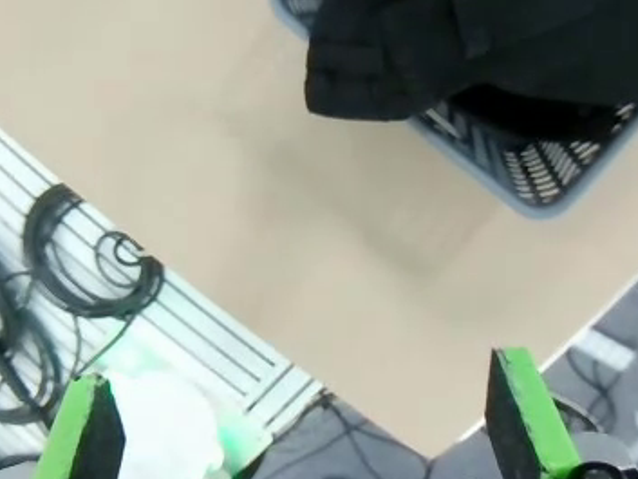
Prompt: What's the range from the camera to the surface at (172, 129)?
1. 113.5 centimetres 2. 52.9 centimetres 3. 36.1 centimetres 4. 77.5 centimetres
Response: 2

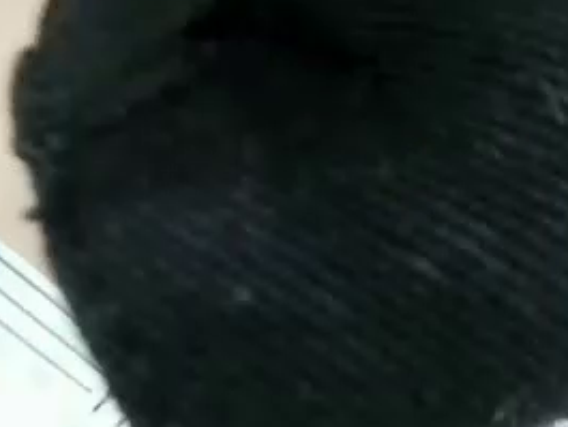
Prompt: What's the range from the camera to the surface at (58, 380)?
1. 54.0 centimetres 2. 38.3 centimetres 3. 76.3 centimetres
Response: 3

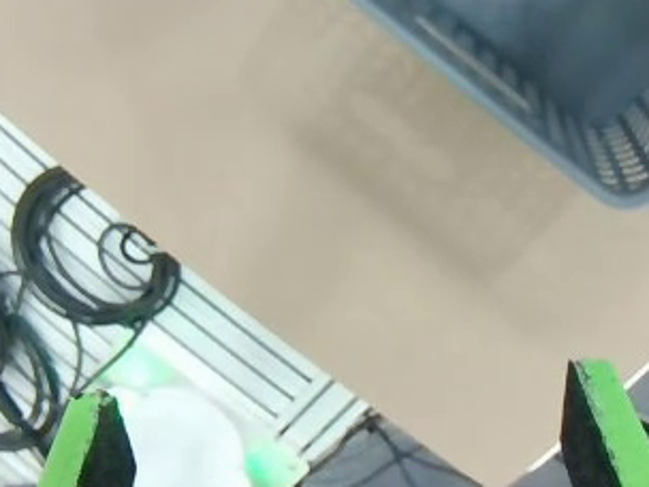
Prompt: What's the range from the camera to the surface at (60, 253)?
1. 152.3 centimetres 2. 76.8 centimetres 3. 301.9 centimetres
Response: 2

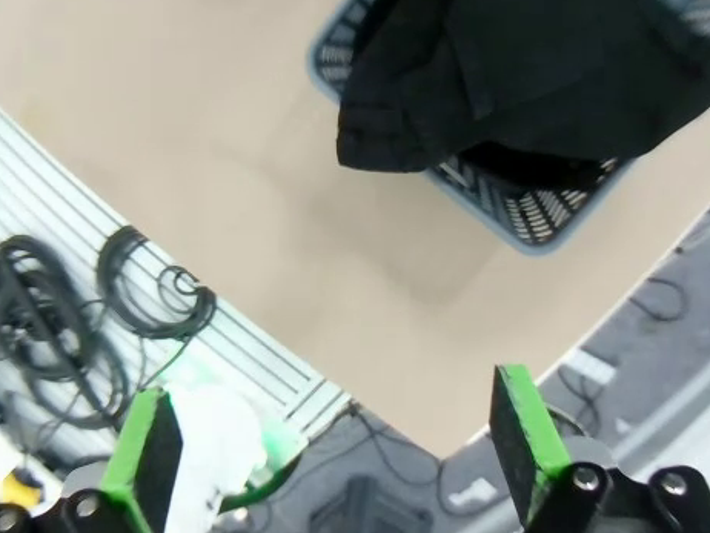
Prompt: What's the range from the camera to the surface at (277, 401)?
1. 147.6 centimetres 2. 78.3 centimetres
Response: 2

